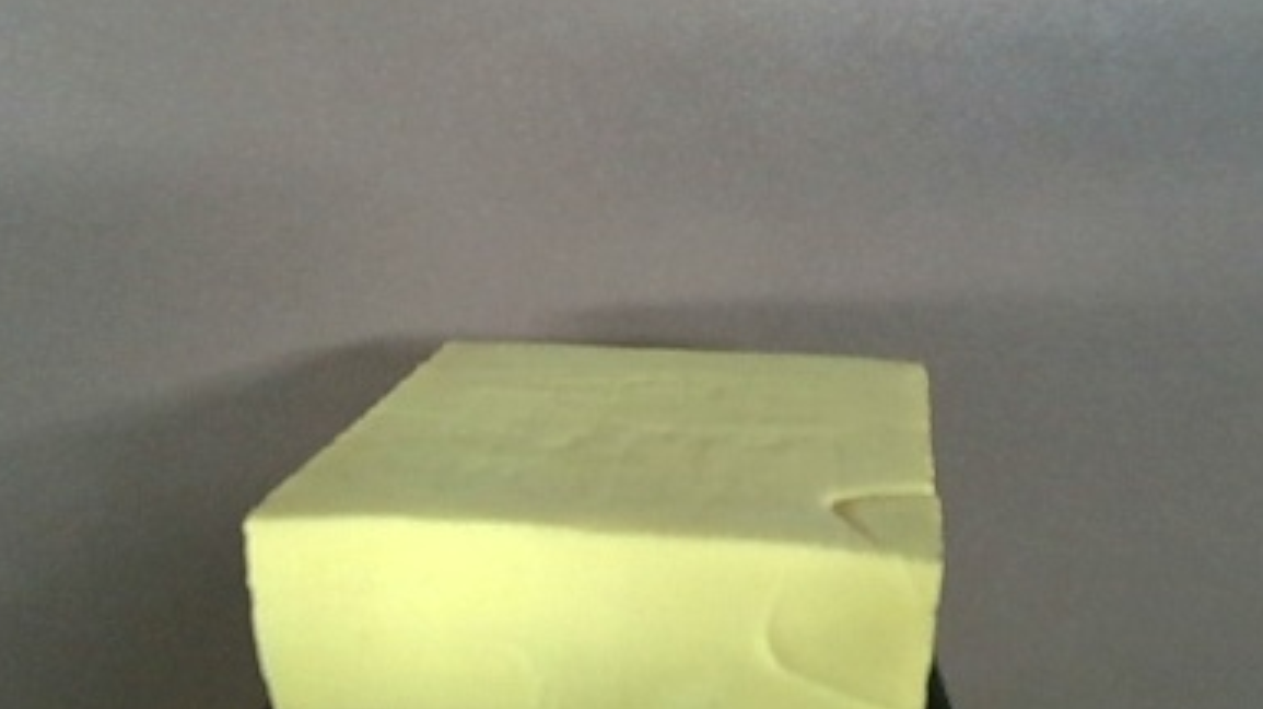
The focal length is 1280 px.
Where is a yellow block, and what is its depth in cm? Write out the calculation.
Pixel: (595, 602)
Edge pixels: (267, 677), (923, 677)
Span in the image = 923 − 267 = 656 px
Physical span ≈ 6.0 cm
Distance from the camera = focal length × physical span / span in the image = 1280 × 6.0 / 656 = 11.7 cm
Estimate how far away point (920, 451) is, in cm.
13.2
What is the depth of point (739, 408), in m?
0.144
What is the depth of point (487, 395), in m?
0.146
